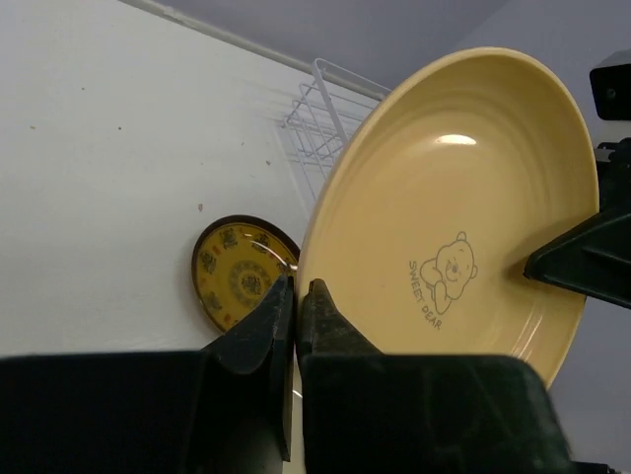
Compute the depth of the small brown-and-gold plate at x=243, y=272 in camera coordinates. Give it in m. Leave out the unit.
0.408
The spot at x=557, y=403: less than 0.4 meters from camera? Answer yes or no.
no
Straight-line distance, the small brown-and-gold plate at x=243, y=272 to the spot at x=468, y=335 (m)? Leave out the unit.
0.261
